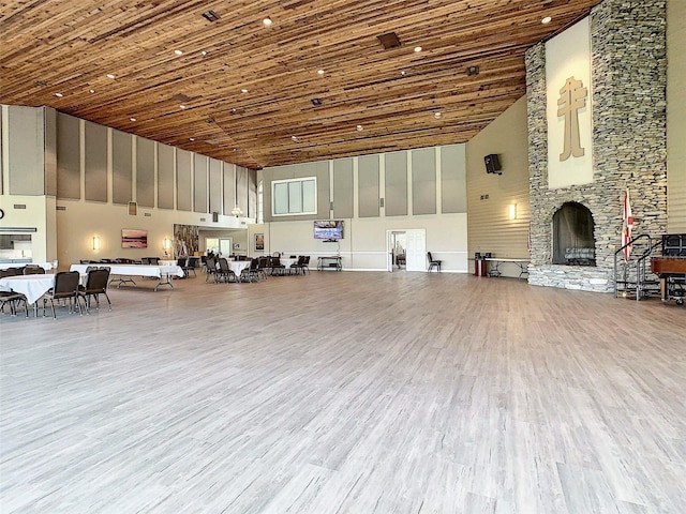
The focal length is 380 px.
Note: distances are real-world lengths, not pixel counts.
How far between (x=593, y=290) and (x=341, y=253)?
11037mm

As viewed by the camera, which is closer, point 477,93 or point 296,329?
point 296,329

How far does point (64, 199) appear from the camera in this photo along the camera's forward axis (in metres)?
13.7

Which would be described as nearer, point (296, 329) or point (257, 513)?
point (257, 513)

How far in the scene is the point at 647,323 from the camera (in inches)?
205

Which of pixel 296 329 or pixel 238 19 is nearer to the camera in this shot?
pixel 296 329

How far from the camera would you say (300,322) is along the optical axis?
5531 mm

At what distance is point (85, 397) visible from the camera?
2.81 metres

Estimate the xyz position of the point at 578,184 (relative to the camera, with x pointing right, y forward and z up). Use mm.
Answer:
(5441, 8750, 1673)

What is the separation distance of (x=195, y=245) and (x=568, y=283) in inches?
657

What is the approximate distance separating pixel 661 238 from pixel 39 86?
1641 cm

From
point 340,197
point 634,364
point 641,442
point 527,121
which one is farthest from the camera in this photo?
point 340,197

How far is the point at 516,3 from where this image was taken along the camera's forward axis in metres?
7.48

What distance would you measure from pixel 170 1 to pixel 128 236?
11223 millimetres

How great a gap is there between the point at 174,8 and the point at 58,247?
1036cm

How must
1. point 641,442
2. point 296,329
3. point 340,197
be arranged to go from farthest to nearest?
1. point 340,197
2. point 296,329
3. point 641,442

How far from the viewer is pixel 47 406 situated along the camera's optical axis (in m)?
2.66

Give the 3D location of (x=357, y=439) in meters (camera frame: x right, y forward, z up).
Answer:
(0.08, 2.17, -1.05)

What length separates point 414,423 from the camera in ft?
7.76

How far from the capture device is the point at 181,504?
1.61 m

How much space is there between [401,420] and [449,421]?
301 millimetres

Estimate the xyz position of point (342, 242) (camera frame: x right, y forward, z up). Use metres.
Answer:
(-0.03, 17.86, 0.68)

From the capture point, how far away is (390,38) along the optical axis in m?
8.51
